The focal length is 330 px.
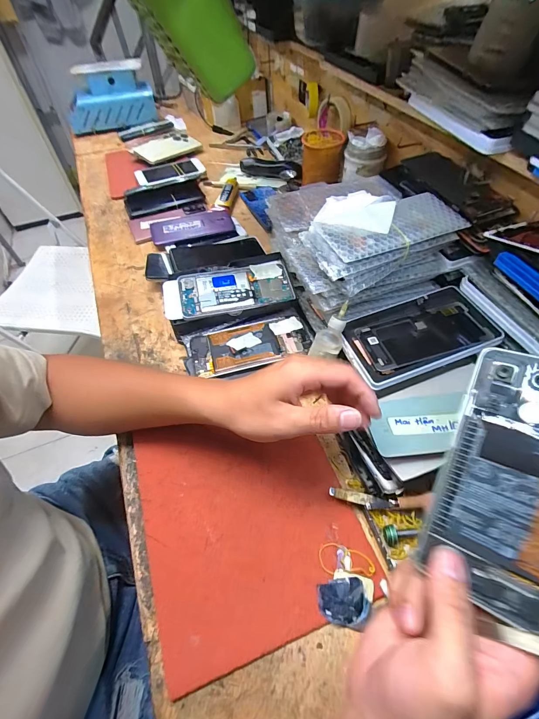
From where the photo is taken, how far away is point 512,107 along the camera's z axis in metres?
0.33

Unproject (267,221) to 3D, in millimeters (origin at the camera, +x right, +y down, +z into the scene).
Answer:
(-5, -273, 648)

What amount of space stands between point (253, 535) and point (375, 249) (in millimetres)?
331

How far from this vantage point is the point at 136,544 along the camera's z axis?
1.048 ft

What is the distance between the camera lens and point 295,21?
622mm

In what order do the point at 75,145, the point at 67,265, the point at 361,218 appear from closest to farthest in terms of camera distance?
the point at 361,218 < the point at 75,145 < the point at 67,265

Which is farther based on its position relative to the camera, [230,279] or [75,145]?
[75,145]

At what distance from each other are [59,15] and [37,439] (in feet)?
5.97

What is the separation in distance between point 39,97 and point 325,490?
210.9 cm

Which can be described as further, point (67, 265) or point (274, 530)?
point (67, 265)

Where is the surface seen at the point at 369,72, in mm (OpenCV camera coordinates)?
(169, -486, 555)

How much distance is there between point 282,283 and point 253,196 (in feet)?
1.09

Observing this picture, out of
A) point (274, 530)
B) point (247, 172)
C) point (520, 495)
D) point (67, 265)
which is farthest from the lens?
point (67, 265)

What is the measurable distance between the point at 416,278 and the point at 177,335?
327 millimetres

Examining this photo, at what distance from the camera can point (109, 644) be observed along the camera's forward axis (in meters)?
0.37

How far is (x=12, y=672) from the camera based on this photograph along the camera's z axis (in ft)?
0.76

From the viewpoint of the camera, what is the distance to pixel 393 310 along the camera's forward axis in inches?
16.80

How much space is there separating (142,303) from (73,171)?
1.66m

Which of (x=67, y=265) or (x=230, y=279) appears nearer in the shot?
(x=230, y=279)

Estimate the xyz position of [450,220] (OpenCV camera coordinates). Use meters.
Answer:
(0.221, -0.169, 0.400)

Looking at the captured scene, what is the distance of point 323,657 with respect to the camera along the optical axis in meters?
0.27

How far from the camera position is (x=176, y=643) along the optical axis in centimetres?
27.3

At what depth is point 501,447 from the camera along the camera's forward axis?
8.45 inches
